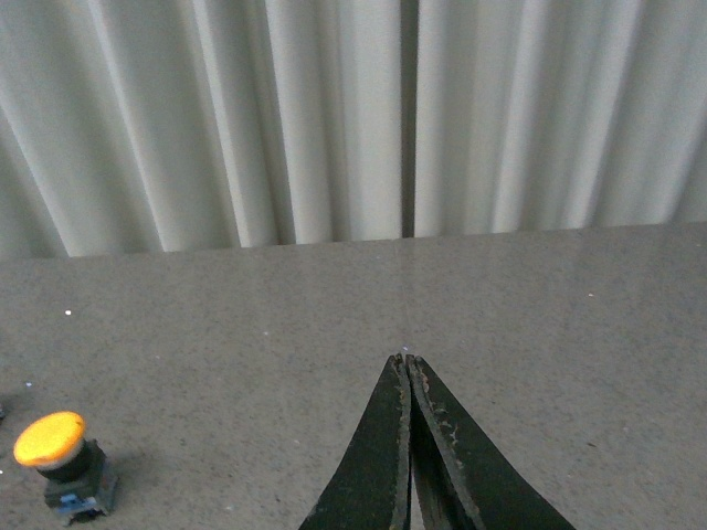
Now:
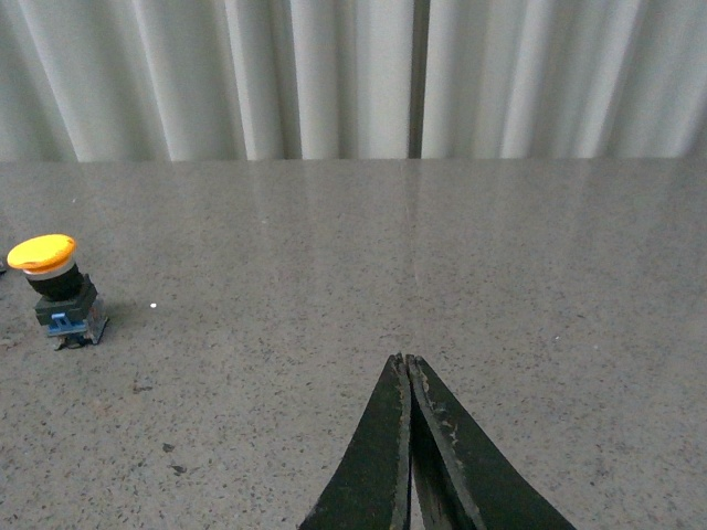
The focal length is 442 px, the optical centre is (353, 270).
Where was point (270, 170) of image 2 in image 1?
[265, 261]
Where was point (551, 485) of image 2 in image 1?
out of view
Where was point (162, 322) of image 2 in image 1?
[174, 479]
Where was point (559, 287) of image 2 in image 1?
[567, 406]
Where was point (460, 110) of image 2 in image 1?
[450, 189]
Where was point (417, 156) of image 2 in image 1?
[410, 234]
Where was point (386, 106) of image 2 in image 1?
[377, 190]
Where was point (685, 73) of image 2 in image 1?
[664, 146]
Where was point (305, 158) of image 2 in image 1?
[299, 242]
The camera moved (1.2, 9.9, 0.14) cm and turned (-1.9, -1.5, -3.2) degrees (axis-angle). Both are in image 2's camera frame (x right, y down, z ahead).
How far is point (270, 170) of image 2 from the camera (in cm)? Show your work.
Same point in image 1: (265, 261)
Lens distortion: small
Without the rotation = (265, 261) rotated by (1.9, 1.5, 3.2) degrees = (278, 242)
Parallax in y = 242 - 170 = 72 px
Pixels from centre = 242 - 270 = -28 px
Depth = (focal length * move down - pixels from centre * move ahead) / parallax = (442 * 9.9 - (-28) * 0.14) / 72 = (4375.8 - (-3.92)) / 72 = 4379.72 / 72 = 60.8 cm
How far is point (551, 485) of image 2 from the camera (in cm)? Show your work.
Same point in image 1: out of view, so can't triangulate
Depth: about 22.5 cm
